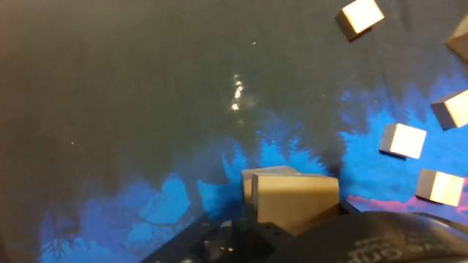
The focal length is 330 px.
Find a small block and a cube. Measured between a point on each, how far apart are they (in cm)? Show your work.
Small block: pixel (404, 138), depth ~ 33.5 cm
Cube: pixel (449, 107), depth ~ 33.8 cm
Gap in the image plane ~ 5.7 cm
Depth gap = 33.8 - 33.5 = 0.3 cm
Total distance = sqrt(gap in the image plane**2 + depth gap**2) = sqrt(5.7**2 + 0.3**2) = 5.7 cm
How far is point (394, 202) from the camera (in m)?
0.364
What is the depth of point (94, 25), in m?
0.364
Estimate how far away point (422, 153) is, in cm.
36.5
